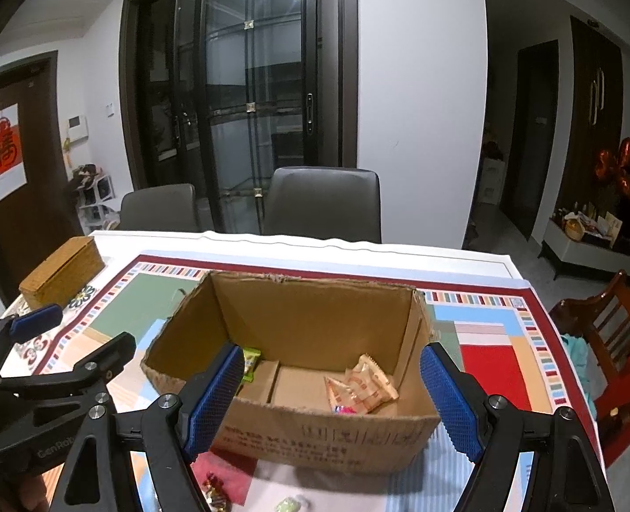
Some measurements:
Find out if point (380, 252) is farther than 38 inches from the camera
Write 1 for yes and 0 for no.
0

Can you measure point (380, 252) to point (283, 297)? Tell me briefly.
About 15 inches, straight-line.

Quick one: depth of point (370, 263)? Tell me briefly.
Depth: 23 inches.

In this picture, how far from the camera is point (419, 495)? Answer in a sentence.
The depth is 7 inches.

